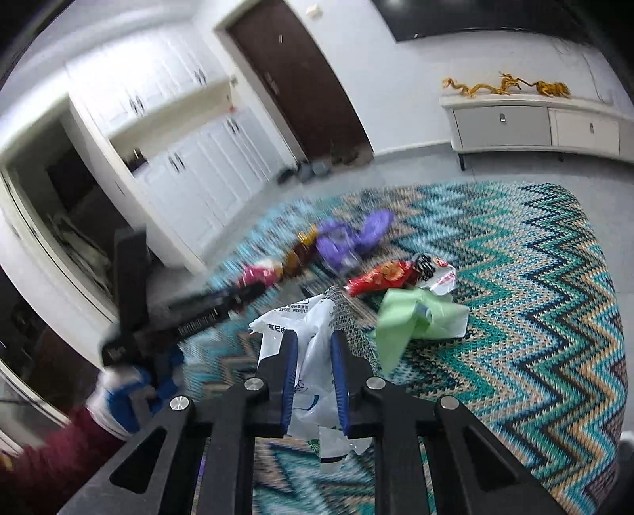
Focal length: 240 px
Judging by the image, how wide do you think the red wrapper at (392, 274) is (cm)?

2.2 centimetres

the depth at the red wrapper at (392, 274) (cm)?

21.5 centimetres

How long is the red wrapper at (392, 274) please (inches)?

2.6 inches

